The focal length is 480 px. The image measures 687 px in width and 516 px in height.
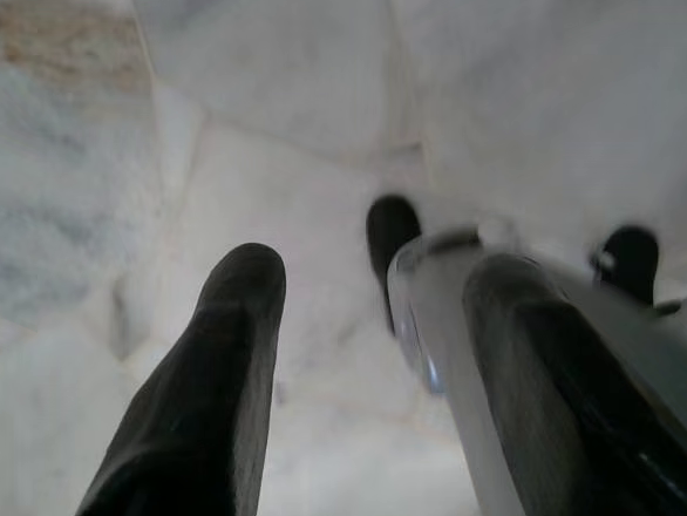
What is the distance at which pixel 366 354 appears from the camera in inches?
25.99

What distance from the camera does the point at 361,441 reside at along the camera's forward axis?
68.0 cm

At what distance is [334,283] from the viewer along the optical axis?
648 mm

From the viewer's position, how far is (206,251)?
647 millimetres

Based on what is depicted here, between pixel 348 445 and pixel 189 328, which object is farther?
pixel 348 445

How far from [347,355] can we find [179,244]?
0.896ft

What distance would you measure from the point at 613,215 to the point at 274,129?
1.503ft

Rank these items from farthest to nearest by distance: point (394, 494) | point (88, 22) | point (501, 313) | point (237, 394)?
1. point (394, 494)
2. point (88, 22)
3. point (501, 313)
4. point (237, 394)

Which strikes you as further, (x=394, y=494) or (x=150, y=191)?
(x=394, y=494)

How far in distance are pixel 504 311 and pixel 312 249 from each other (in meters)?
0.564

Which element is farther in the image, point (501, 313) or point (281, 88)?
point (281, 88)

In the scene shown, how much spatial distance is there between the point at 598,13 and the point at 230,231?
1.772 ft

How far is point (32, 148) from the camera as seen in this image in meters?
0.634

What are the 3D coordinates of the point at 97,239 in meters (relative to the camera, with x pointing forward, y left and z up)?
(0.649, 0.334, 0.024)

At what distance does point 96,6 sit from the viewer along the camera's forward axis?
1.983 ft

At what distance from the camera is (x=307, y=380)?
668 mm

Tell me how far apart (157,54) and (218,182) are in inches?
6.97

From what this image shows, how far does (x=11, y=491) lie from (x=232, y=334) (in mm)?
884

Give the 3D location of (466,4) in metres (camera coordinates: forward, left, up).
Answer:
(0.596, -0.151, 0.315)

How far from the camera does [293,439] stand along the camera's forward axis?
683 millimetres

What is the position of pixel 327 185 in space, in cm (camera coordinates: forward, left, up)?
(63.1, 2.1, 9.4)

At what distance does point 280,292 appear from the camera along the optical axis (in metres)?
0.101

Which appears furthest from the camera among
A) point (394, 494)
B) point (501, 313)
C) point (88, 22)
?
point (394, 494)
